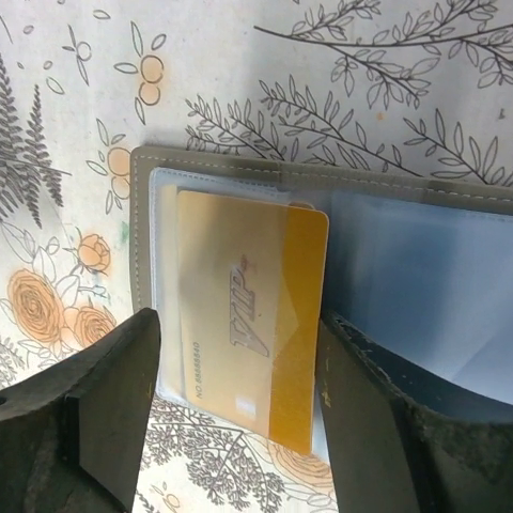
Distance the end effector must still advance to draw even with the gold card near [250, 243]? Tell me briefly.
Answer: 0.5 in forward.
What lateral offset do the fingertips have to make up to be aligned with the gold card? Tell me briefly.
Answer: It's 0.2 in to the right.
